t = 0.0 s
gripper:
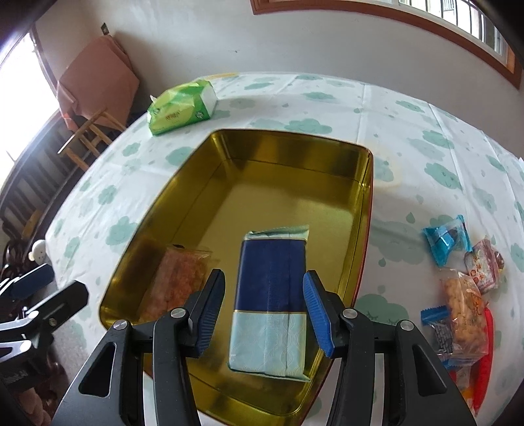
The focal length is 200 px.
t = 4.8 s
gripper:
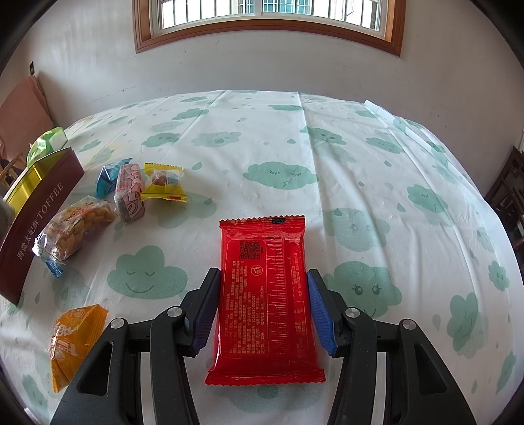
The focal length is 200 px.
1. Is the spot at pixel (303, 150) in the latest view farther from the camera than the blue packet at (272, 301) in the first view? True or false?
True
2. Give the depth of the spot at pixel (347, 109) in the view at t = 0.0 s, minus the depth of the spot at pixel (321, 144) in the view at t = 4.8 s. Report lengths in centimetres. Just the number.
4.6
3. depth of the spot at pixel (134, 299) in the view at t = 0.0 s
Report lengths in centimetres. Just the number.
15.4
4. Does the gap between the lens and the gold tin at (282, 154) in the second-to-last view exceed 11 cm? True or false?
True
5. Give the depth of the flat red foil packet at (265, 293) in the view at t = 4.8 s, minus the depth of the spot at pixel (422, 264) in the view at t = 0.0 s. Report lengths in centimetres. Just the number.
-3.7
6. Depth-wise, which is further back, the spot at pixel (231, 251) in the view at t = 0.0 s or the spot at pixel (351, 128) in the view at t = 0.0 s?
spot at pixel (351, 128) in the view at t = 0.0 s
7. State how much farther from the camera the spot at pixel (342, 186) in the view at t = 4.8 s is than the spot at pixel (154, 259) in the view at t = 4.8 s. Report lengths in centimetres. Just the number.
5.3
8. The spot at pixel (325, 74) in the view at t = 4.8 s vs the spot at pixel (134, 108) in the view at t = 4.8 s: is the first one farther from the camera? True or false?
True
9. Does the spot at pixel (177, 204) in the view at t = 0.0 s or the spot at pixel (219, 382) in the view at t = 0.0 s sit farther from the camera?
spot at pixel (177, 204) in the view at t = 0.0 s
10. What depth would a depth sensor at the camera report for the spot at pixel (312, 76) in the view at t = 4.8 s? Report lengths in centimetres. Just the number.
83.9
